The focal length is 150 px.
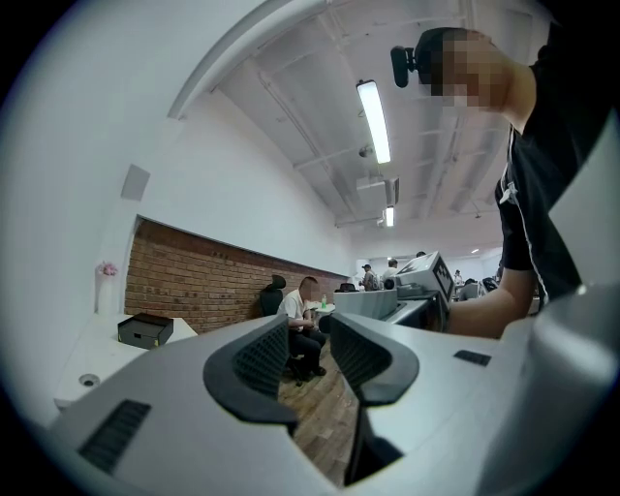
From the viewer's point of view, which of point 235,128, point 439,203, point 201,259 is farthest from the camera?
point 439,203

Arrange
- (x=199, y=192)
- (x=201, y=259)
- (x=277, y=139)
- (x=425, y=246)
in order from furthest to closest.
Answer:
1. (x=425, y=246)
2. (x=277, y=139)
3. (x=201, y=259)
4. (x=199, y=192)

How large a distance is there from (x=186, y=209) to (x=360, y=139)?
2443 mm

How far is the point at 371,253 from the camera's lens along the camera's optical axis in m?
4.665

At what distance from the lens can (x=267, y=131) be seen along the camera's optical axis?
168.4 centimetres

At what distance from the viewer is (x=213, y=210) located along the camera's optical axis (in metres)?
1.125

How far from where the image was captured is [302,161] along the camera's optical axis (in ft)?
7.341

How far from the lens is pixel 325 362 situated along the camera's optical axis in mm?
1628

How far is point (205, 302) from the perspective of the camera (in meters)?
1.101

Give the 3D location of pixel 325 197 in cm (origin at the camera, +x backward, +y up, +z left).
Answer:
(-321.5, 114.3, -36.4)

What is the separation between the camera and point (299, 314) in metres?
1.425

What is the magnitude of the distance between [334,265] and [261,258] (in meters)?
2.312

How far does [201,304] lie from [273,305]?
777 millimetres

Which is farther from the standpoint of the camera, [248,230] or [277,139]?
[277,139]

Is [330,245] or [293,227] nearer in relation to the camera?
[293,227]

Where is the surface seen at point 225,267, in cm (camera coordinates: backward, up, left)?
(-132.0, -20.4, 83.6)

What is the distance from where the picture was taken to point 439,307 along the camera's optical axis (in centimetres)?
13.7

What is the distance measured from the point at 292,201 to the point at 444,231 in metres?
4.755

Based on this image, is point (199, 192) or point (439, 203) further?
point (439, 203)

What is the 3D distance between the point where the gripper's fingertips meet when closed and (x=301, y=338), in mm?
1488

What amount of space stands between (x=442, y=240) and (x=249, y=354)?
5.508 metres

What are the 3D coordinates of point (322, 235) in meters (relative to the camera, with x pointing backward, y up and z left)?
(-3.115, 0.244, -0.260)

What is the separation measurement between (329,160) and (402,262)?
3746mm

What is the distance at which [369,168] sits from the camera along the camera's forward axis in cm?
247.0

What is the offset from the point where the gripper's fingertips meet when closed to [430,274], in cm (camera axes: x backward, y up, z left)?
(-4.6, 1.8, -14.8)

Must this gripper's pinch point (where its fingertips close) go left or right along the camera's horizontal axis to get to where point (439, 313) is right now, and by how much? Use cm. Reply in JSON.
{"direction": "right", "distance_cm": 15.0}

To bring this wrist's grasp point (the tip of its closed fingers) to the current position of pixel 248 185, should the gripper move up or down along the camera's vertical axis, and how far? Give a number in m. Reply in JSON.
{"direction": "up", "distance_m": 0.739}
